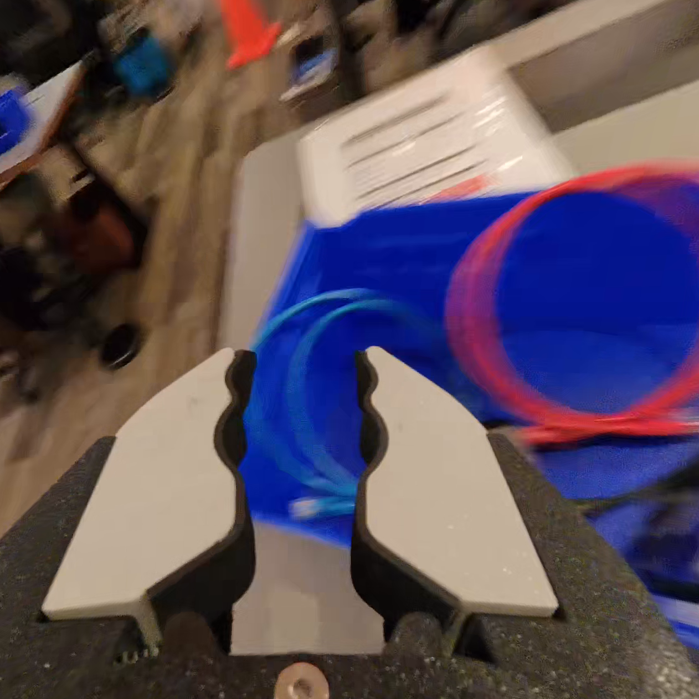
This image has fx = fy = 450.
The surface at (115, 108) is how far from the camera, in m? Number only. 3.564
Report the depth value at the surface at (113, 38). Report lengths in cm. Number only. 360.7
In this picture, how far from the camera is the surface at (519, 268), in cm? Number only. 30.7
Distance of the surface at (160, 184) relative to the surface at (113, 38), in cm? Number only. 194.6
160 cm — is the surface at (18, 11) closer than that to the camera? no
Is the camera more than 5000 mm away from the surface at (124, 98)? no
